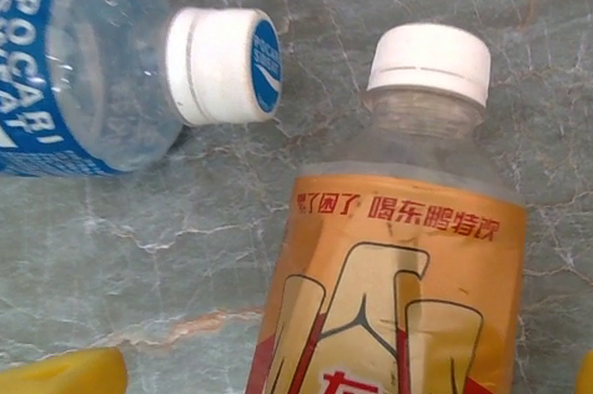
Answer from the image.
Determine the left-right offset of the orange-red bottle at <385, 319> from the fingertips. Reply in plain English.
It's 0.6 centimeters right.
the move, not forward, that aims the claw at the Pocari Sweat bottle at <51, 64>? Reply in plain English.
Just 7.0 centimeters left and 5.0 centimeters up.
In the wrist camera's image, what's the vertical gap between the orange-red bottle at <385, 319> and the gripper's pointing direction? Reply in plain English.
Nudge it 1.1 centimeters up.
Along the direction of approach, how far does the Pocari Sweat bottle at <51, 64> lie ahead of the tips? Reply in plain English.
Roughly 4.5 centimeters.
